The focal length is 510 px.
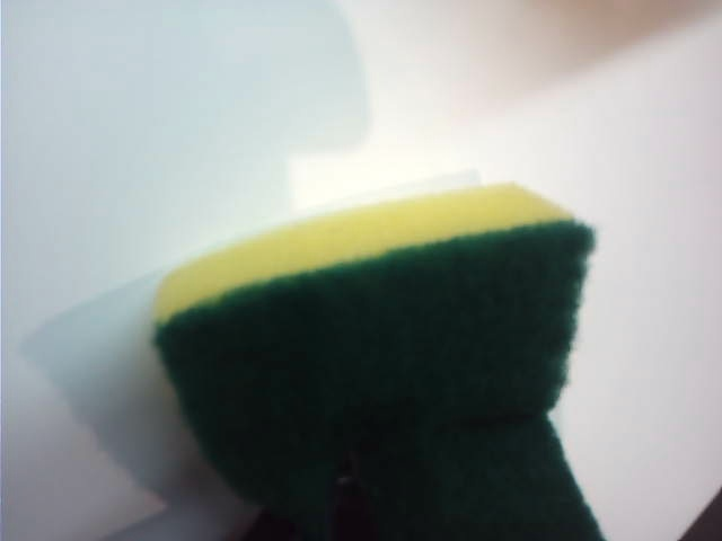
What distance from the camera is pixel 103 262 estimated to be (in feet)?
0.265

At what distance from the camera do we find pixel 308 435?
76mm

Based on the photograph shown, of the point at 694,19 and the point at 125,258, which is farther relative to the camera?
the point at 694,19

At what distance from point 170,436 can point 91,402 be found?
0.014 meters

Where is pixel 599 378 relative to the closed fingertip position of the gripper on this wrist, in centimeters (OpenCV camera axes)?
(6.8, -1.0, 3.8)

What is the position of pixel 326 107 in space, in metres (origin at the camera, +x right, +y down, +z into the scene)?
(-0.008, -0.031, 0.095)

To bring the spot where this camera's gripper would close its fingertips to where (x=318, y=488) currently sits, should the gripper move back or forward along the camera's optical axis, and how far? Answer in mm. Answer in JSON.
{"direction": "back", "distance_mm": 17}

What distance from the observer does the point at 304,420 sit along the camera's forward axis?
75 mm

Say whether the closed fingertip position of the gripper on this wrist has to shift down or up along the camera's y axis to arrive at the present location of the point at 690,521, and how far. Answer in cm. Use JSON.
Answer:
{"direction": "down", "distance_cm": 3.8}

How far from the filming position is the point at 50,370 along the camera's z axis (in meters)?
0.079

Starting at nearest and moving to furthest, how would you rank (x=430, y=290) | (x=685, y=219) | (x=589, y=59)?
(x=430, y=290), (x=589, y=59), (x=685, y=219)

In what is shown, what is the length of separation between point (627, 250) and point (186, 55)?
11.3 centimetres

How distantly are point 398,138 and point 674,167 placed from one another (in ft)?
0.282

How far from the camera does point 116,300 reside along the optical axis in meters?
0.082

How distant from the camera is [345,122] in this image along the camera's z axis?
0.097 metres

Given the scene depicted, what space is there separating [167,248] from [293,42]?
0.140 ft

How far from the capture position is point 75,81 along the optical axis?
7.7 cm

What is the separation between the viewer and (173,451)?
0.288 feet

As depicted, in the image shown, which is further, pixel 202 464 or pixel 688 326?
pixel 688 326

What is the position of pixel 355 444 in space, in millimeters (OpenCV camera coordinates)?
(-2, 26, 78)

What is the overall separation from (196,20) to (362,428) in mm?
71

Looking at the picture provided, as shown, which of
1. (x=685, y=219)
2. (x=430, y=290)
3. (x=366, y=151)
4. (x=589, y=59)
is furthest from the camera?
(x=685, y=219)

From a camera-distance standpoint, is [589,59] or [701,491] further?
[701,491]

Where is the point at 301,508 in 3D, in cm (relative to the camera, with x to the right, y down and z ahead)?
(-1.1, 3.8, 8.2)

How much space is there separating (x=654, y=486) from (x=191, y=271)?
14.0 centimetres

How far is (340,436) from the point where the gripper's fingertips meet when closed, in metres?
0.023

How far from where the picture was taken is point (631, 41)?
0.130m
